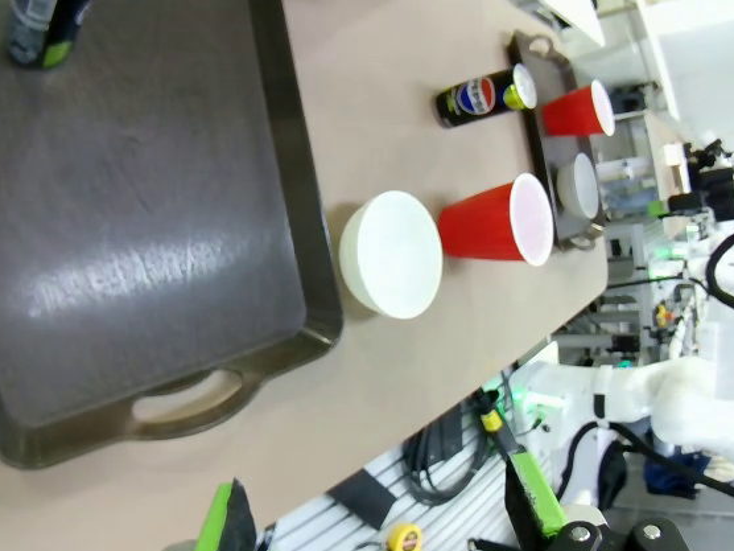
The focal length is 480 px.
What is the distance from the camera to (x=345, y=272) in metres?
0.395

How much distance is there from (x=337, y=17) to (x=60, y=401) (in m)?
0.430

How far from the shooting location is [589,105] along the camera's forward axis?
0.743 metres

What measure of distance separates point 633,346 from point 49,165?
2788 mm

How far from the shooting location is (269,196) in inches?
14.90

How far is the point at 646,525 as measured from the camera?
8.0 centimetres

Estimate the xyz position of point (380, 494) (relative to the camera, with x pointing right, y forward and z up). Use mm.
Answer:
(21, 629, -310)

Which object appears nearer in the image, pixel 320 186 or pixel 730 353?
pixel 320 186

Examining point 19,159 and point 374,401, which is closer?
point 19,159

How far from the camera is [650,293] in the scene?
6.839ft

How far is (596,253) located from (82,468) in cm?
103.5

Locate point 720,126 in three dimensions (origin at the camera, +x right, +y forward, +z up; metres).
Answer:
(3.377, 3.540, 1.456)

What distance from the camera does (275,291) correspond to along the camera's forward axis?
377 mm

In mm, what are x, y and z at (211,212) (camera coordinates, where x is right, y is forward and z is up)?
(-114, 339, 47)

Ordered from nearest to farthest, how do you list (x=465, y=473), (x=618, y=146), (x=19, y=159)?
(x=19, y=159)
(x=465, y=473)
(x=618, y=146)

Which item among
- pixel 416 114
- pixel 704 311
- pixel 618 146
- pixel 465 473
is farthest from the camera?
pixel 618 146

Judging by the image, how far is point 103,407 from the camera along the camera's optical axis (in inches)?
10.62

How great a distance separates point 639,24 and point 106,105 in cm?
419.2

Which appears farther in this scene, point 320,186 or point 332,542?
point 332,542

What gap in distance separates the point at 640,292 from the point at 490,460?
67.03 inches

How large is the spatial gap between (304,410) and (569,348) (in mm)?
2744

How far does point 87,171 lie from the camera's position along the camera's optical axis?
0.889 ft

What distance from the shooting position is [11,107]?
9.08 inches
